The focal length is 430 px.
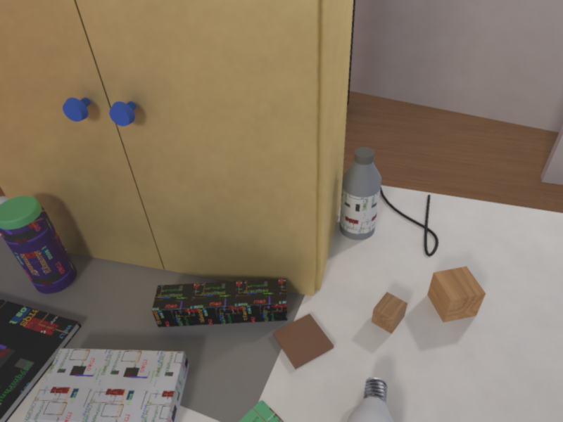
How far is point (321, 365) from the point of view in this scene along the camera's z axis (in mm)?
552

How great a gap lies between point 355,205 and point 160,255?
1.038 ft

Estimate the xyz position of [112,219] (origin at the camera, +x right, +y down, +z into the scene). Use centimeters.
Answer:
(-25.2, 1.3, 63.6)

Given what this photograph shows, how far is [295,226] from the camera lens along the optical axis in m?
0.550

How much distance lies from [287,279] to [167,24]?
1.213 feet

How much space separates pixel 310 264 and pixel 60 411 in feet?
1.133

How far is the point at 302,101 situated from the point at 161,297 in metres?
0.340

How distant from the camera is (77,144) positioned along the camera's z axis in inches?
21.76

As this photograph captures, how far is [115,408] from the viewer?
19.07 inches

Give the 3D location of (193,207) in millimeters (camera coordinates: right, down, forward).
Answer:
(-119, -5, 574)

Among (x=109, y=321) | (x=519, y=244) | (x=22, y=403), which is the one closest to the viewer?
(x=22, y=403)

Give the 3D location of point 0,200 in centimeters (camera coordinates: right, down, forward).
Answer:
(-51.4, -2.0, 78.1)

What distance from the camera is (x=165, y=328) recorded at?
0.604 m

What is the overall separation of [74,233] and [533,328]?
0.692 meters

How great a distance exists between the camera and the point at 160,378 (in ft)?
1.675

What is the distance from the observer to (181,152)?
0.517 meters

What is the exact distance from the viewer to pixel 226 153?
1.644 ft

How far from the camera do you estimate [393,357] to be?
0.556 meters

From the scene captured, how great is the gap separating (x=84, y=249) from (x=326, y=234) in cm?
40.0

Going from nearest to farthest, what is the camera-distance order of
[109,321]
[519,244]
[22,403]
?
[22,403] → [109,321] → [519,244]

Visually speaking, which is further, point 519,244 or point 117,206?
point 519,244

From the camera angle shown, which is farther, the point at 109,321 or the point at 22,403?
the point at 109,321
